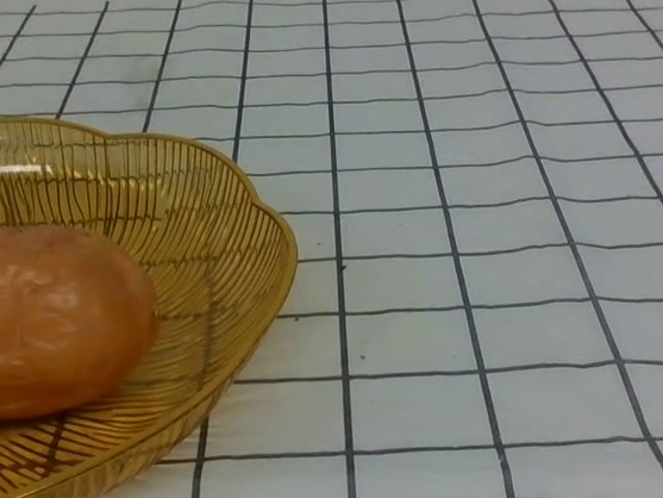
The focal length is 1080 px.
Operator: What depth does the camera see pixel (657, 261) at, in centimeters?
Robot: It's 44.1 cm away.
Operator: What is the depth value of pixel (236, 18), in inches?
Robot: Estimated at 27.8 in.
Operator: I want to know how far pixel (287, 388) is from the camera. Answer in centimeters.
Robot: Maybe 37.5 cm.
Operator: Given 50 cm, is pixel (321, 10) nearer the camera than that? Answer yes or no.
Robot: No.
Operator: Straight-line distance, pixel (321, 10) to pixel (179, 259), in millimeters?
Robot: Close to 319 mm.
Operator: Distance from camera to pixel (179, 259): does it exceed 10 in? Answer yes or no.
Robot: Yes.
